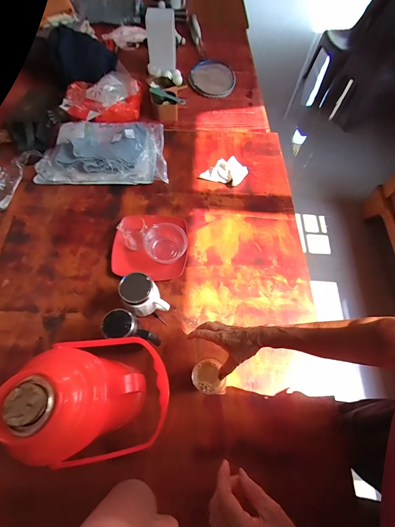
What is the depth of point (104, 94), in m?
0.906
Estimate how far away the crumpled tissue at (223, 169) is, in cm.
84.0
